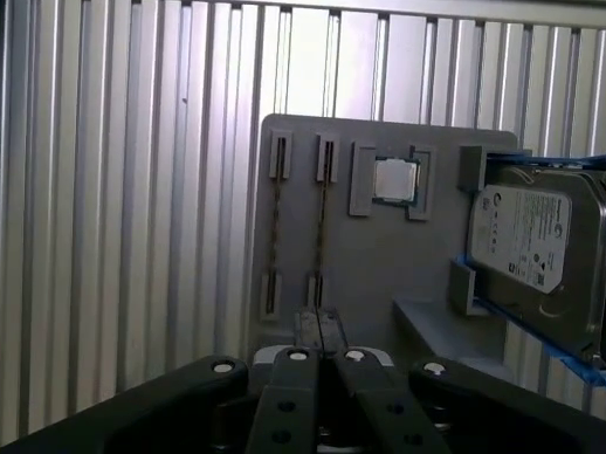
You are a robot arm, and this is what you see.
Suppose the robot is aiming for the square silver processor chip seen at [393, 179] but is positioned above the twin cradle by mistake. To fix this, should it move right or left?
right
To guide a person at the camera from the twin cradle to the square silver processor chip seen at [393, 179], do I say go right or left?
right
